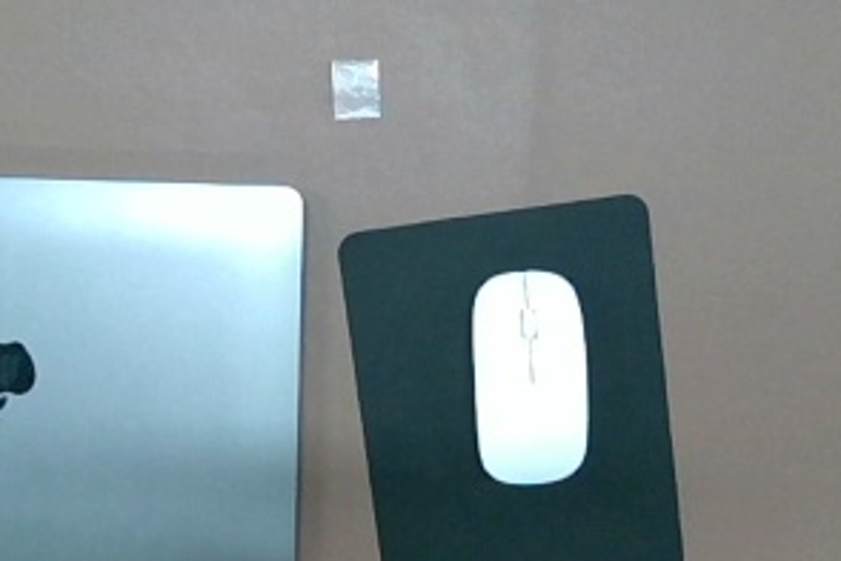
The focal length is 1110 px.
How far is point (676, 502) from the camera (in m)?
0.60
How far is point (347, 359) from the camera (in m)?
0.59
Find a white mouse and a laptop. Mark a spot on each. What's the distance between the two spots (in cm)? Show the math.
White mouse: pixel (527, 313), depth ~ 58.5 cm
Laptop: pixel (21, 376), depth ~ 58.4 cm
Offset across the image ~ 26.9 cm
Depth offset = 58.5 - 58.4 = 0.1 cm
Distance = sqrt(offset across the image**2 + depth offset**2) = sqrt(26.9**2 + 0.1**2) = 26.9 cm
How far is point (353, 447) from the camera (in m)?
0.60
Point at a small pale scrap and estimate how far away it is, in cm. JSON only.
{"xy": [356, 75], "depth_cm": 57.3}
